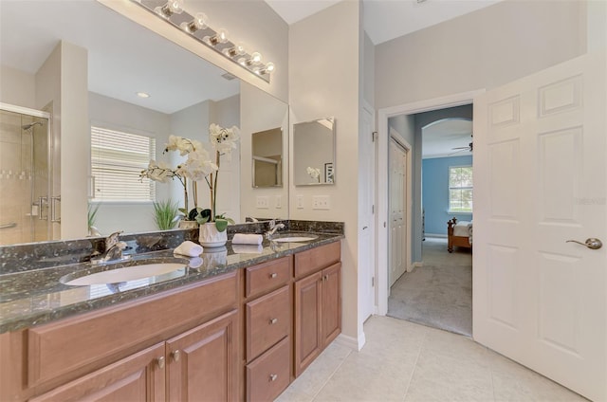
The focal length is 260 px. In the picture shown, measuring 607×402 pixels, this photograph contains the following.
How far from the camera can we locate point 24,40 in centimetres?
101

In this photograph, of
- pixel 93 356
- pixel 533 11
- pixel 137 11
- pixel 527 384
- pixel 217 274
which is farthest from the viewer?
pixel 533 11

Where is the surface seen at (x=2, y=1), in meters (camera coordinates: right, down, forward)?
(-1.13, -0.75, 0.97)

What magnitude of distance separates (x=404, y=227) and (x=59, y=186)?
397cm

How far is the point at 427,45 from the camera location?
247 cm

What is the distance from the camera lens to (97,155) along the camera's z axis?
4.10 feet

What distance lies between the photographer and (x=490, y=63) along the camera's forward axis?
2.16 metres

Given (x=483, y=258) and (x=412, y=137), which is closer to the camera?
(x=483, y=258)

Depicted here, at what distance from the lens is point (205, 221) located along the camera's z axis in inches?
60.1

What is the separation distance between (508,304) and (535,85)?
1.59 m

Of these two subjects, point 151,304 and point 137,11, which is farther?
point 137,11

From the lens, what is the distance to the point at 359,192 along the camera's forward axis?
2.05 m

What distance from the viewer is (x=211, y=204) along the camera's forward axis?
5.57ft

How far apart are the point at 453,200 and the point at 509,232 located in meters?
6.98

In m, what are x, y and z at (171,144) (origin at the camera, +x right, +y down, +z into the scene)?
(-0.76, -0.32, 1.47)

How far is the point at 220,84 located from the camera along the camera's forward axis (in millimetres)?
1830

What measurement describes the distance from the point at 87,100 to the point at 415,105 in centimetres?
251

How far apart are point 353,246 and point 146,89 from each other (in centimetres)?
172

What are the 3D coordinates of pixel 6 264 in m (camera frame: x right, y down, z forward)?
(-1.11, 0.24, 0.96)

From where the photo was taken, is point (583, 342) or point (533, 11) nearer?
point (583, 342)

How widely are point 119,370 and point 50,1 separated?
149 cm

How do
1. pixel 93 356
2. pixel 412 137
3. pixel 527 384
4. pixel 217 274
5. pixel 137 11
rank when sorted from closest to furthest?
1. pixel 93 356
2. pixel 217 274
3. pixel 137 11
4. pixel 527 384
5. pixel 412 137

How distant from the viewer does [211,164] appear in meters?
1.50
